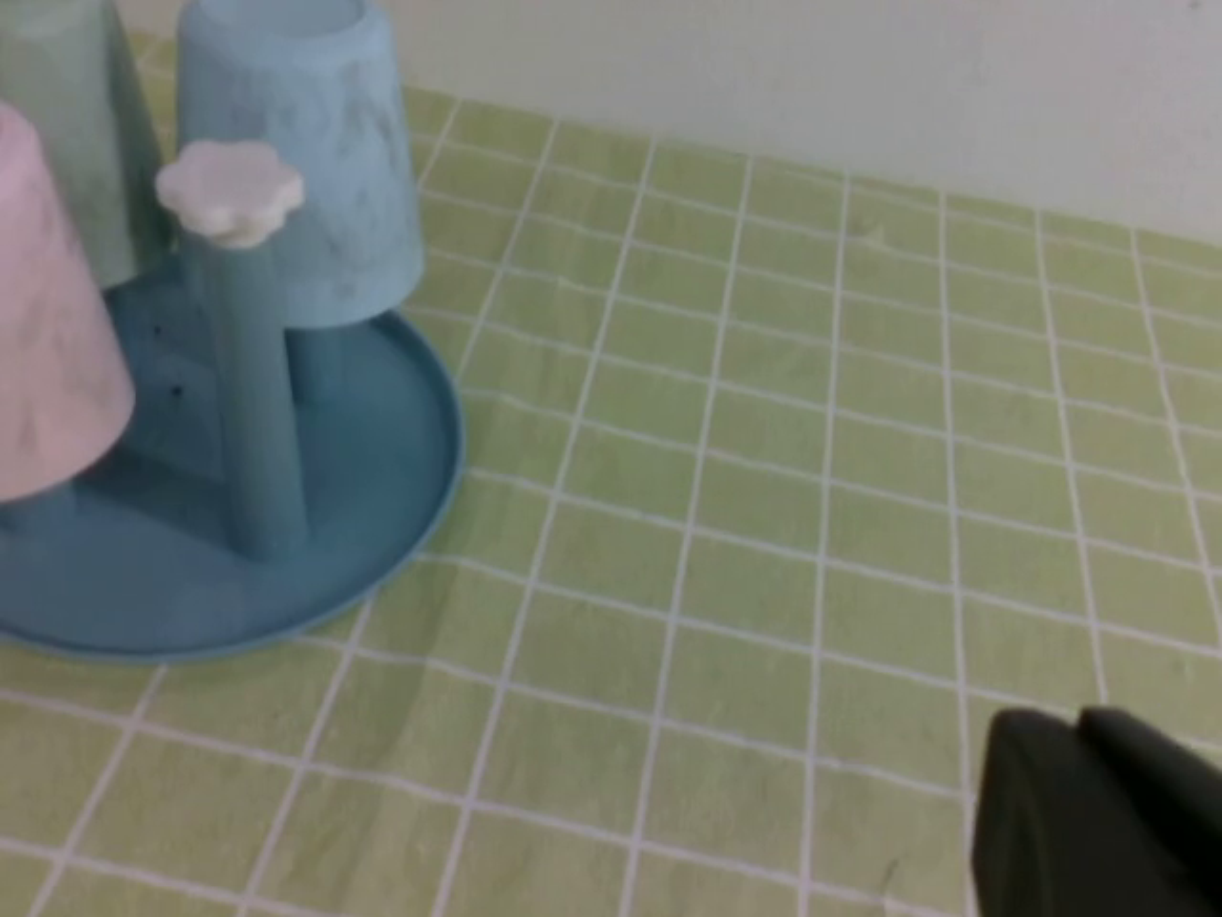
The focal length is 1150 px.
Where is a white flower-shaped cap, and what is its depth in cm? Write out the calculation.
Position in the image: (231, 191)
Edge pixels: (187, 145), (274, 232)
Span in the image = √((274 - 187)² + (232 - 145)²) = 123 px
Physical span ≈ 3.1 cm
Depth = focal length · physical span / span in the image = 1150 · 3.1 / 123 = 29.0 cm
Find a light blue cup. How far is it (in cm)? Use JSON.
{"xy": [294, 75], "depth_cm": 30.8}
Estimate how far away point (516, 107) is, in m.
0.576
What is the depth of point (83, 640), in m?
0.339
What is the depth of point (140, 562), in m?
0.360
